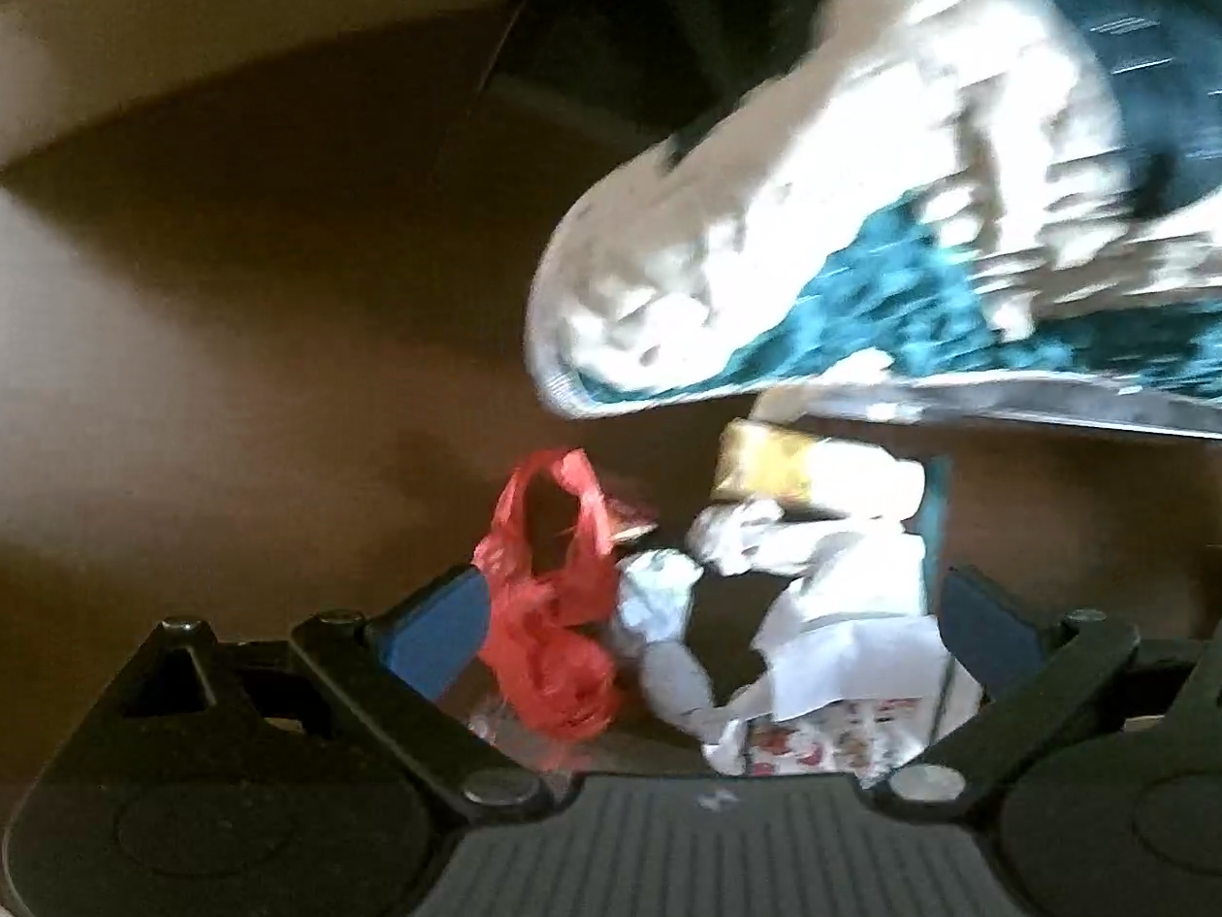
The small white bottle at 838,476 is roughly 1.8 inches across.
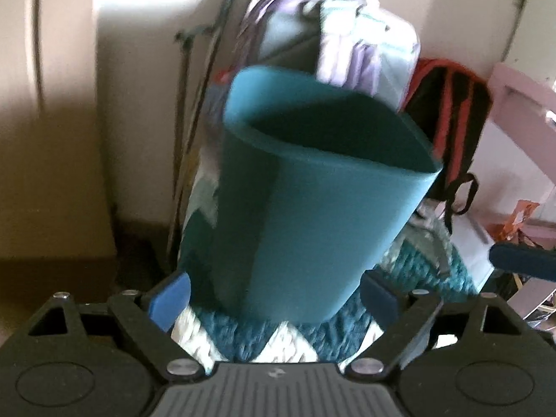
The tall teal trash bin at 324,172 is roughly 7.7 inches across.
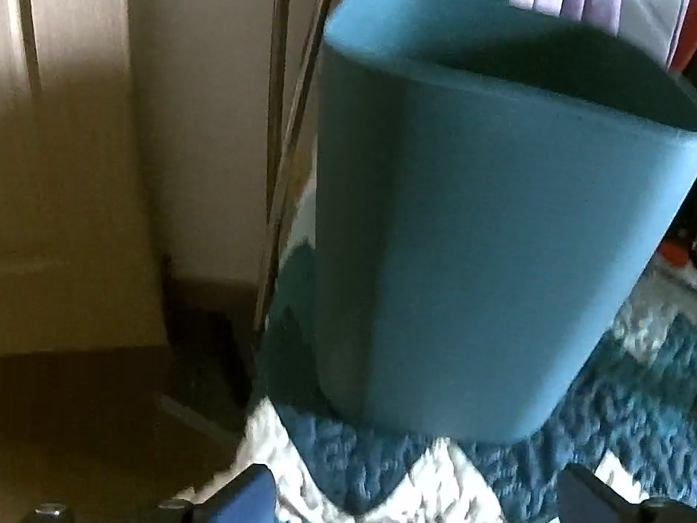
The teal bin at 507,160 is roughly 7.7 inches across.
